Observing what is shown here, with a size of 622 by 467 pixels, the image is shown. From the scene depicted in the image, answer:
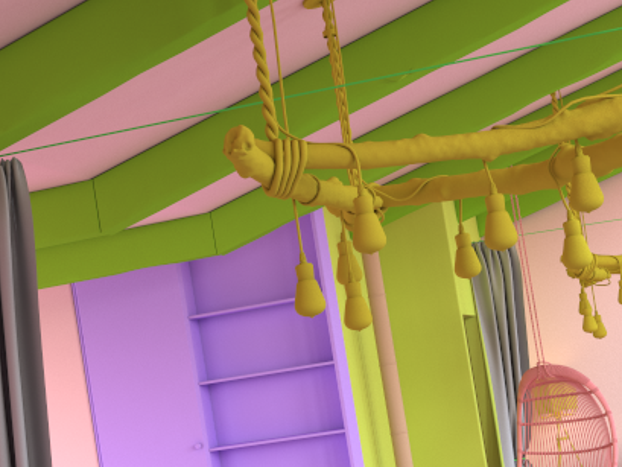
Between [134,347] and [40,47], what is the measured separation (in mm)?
5145

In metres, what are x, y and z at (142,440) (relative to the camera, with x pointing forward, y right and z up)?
(9.42, -1.19, -1.46)

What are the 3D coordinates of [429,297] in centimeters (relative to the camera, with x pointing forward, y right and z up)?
(1128, 97, -53)

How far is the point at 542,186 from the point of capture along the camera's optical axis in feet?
16.3

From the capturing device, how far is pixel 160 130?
6380 mm

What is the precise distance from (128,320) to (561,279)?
6149 mm

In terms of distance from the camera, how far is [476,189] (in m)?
5.15

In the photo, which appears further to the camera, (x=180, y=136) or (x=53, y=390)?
(x=53, y=390)

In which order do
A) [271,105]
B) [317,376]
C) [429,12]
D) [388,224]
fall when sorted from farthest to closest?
[388,224]
[317,376]
[429,12]
[271,105]

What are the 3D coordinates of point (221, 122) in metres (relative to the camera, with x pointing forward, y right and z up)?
(6.51, -0.43, 0.53)

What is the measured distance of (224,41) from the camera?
5.58 metres

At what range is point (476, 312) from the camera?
12676mm

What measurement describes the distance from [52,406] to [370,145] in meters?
6.00

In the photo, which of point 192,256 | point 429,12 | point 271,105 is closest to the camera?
point 271,105

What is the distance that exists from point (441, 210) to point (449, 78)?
339 centimetres

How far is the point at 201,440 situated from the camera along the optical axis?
933 centimetres

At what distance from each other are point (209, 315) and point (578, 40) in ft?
10.1

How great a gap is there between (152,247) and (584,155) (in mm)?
4780

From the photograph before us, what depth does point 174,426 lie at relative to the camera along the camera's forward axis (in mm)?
9377

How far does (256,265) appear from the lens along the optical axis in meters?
9.59

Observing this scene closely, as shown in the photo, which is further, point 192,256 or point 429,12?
point 192,256

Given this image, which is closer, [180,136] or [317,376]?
[180,136]

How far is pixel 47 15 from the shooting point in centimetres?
451
